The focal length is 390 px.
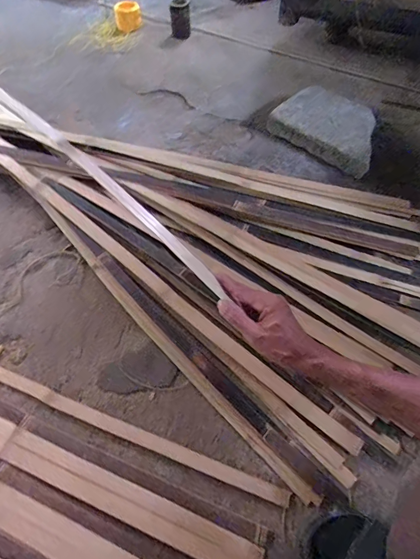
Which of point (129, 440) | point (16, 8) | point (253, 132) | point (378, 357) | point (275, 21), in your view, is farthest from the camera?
point (16, 8)

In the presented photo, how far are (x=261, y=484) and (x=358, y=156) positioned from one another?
0.759m

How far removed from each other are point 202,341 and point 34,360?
31.1cm

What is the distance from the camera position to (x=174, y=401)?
2.212 ft

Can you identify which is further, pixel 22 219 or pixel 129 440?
pixel 22 219

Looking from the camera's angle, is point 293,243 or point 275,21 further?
point 275,21

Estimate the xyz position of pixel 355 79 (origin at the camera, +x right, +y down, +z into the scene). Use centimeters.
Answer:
(46.3, -63.8, 119.0)

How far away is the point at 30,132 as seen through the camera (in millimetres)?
970

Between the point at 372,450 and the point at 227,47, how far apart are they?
1.336 metres

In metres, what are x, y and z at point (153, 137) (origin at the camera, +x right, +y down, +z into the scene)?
(-0.158, -0.400, 1.045)

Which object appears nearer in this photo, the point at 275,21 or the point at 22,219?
the point at 22,219

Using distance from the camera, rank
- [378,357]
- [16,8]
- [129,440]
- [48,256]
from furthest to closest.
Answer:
[16,8] → [48,256] → [378,357] → [129,440]

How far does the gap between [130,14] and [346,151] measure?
100.9cm

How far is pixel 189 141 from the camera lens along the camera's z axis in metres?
1.048

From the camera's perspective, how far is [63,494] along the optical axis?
601 mm

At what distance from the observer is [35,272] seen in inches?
31.98

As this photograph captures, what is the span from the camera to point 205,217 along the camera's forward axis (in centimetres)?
82.7

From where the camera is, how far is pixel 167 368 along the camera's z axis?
69.9cm

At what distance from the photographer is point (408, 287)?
790 mm

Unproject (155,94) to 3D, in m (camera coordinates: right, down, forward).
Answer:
(-0.174, -0.587, 1.166)

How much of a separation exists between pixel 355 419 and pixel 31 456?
1.702 feet

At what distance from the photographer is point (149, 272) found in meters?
0.771

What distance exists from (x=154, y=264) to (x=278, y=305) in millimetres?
387
